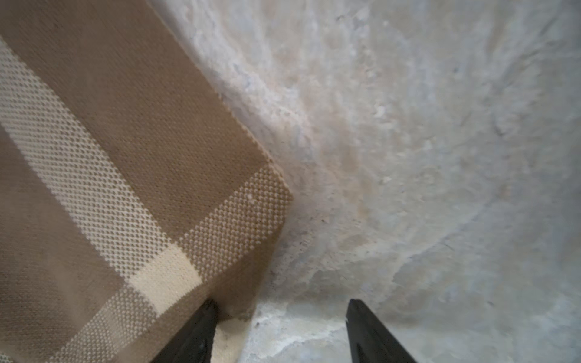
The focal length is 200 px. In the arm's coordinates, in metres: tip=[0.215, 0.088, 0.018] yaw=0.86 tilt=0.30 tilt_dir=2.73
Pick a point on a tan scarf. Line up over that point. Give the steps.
Tan scarf: at (94, 141)
Going straight down, the gripper lands at: (287, 288)
Gap right in the image ~ -0.082 m
Gap up in the image ~ 0.069 m
Image right, in the arm's axes = (cos(yaw), sin(yaw)) = (cos(0.86), sin(0.86)) = (0.652, 0.758)
Image up, in the arm's axes = (-sin(yaw), cos(yaw)) = (-0.758, 0.652)
Move = gap right * image right + gap up * image up = -0.082 * (0.652, 0.758) + 0.069 * (-0.758, 0.652) = (-0.106, -0.017) m
Goal = tip + move = (0.215, 0.088) + (-0.106, -0.017) = (0.109, 0.071) m
Length of the move = sqrt((-0.106)**2 + (-0.017)**2) = 0.107 m
Lined up before the move (within 0.02 m)? 0.107 >= 0.02, so no
